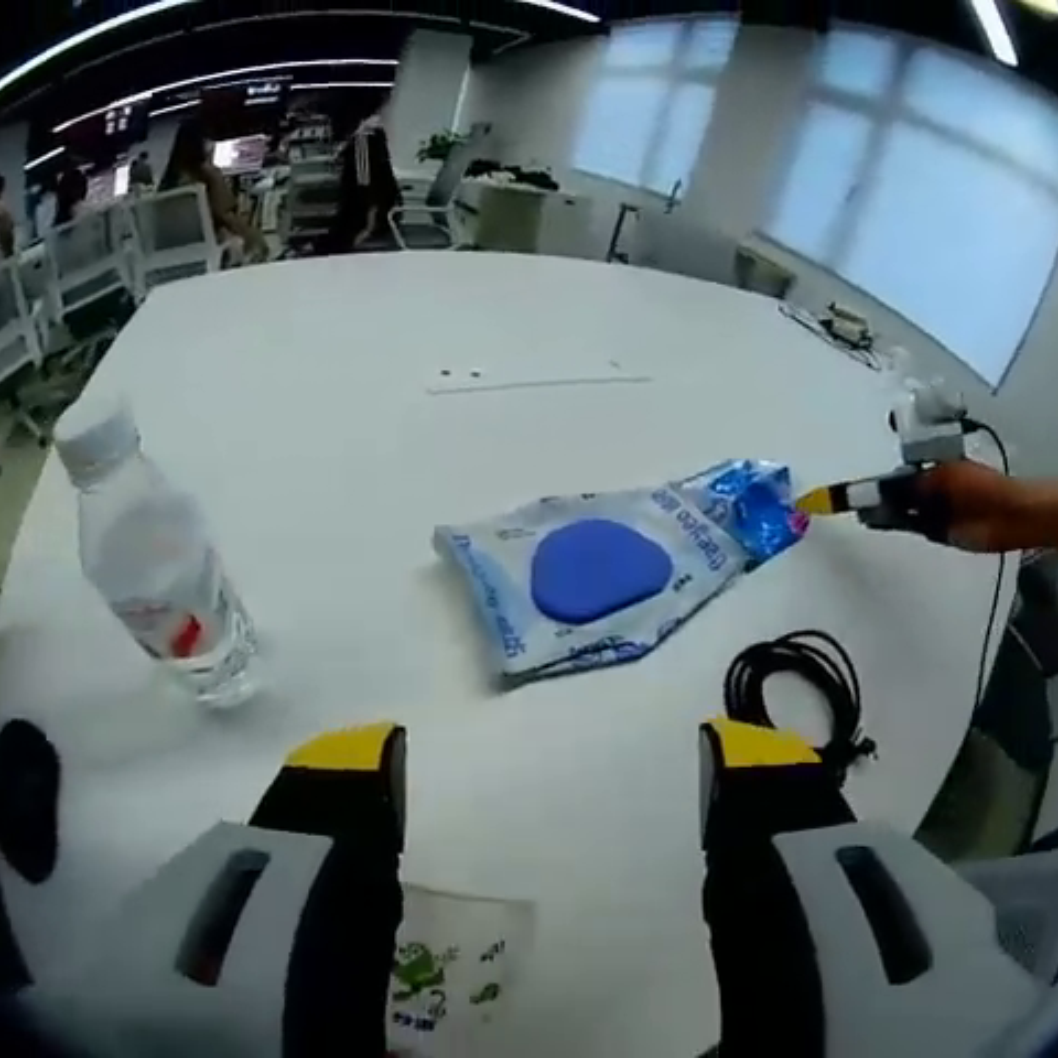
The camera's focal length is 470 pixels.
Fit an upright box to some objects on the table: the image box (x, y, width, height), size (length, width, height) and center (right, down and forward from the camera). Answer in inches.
- white wet wipes pack: [434, 485, 313, 194], [7.9, 4.9, 0.8], [2.0, 1.0, 12.4] in

